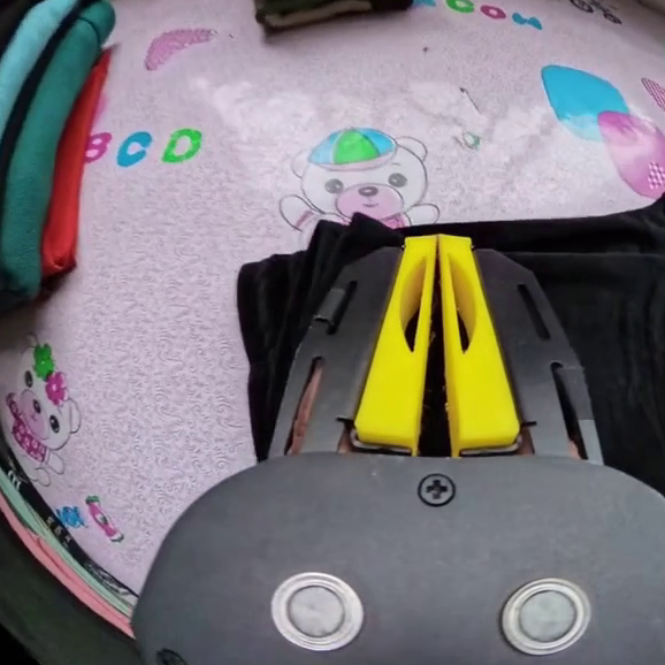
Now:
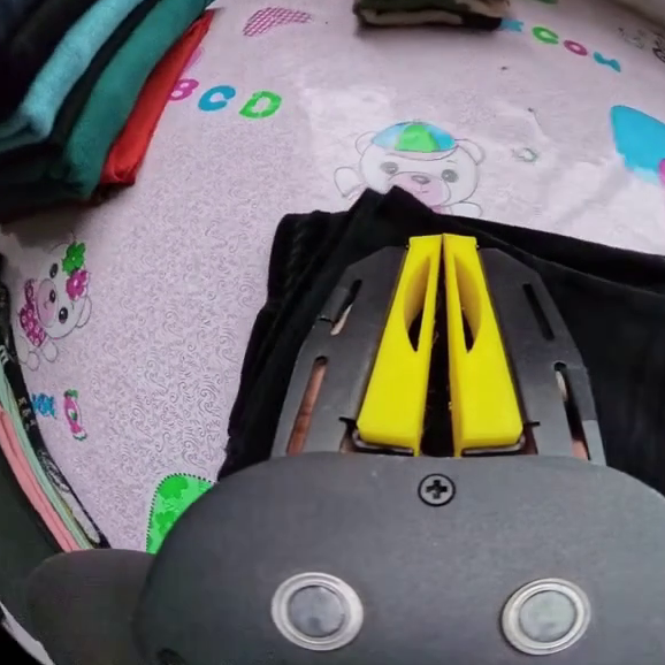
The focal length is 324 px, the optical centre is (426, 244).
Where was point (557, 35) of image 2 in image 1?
[472, 2]
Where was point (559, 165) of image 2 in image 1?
[503, 142]
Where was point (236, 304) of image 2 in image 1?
[221, 369]
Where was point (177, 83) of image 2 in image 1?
[89, 141]
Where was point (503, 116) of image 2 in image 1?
[436, 102]
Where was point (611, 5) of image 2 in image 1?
out of view
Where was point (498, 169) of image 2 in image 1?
[444, 162]
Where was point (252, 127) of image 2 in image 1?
[179, 172]
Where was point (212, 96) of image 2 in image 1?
[128, 147]
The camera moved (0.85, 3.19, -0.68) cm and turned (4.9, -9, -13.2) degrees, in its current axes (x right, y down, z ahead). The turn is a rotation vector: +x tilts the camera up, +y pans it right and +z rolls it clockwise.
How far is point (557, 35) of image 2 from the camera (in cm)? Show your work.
Same point in image 1: (472, 2)
Lens distortion: too large to triangulate
Estimated depth ~ 46.8 cm
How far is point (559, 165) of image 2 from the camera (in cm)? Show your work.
Same point in image 1: (503, 142)
Lens distortion: too large to triangulate
Estimated depth ~ 33.2 cm
